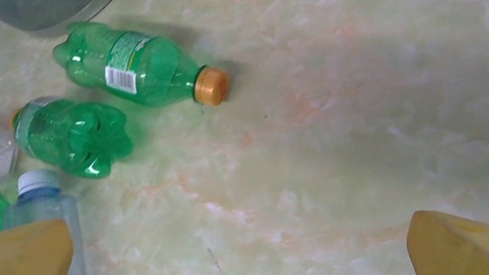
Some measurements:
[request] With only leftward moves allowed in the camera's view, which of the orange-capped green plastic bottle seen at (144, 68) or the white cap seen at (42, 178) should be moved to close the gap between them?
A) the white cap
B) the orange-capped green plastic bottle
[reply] B
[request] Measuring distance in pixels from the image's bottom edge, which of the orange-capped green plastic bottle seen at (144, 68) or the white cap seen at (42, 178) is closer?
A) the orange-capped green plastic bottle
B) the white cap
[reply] B
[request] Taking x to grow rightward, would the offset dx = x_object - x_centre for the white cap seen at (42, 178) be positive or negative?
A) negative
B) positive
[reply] A
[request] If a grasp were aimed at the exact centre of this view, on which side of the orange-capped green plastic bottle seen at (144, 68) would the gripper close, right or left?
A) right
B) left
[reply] A
